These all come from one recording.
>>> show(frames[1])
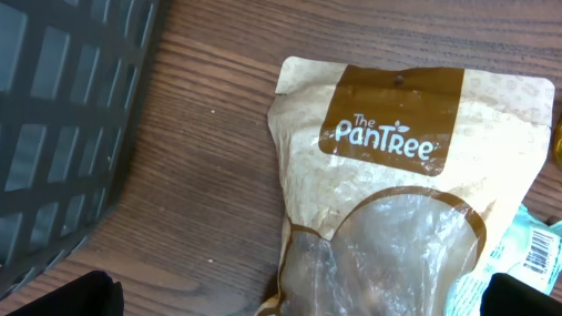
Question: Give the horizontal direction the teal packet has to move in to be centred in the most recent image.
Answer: left

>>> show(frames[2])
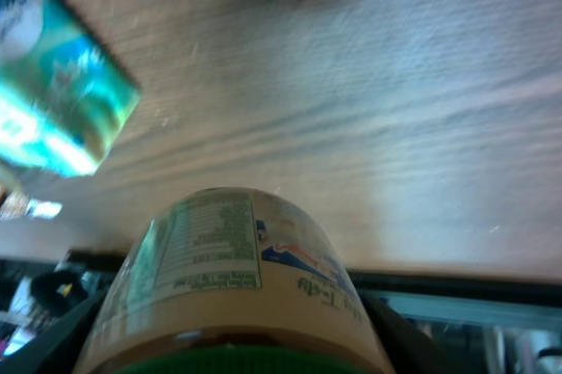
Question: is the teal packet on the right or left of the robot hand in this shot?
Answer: left

